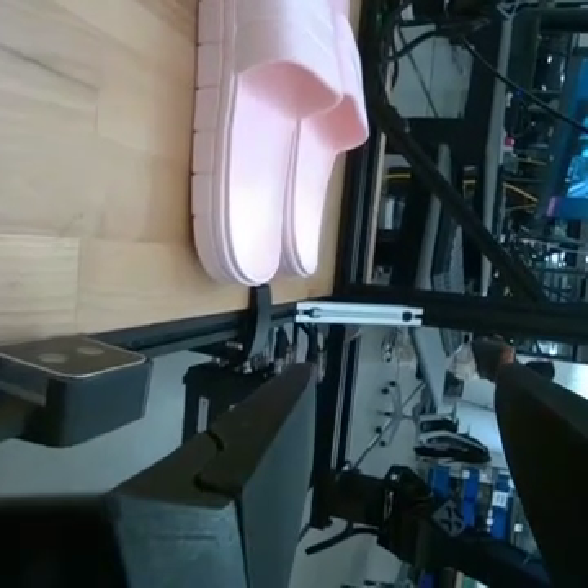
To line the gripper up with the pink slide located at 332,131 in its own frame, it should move 3.7 centimetres to the left and 3.7 centimetres up.
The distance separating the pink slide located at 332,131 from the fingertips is 35.5 centimetres.
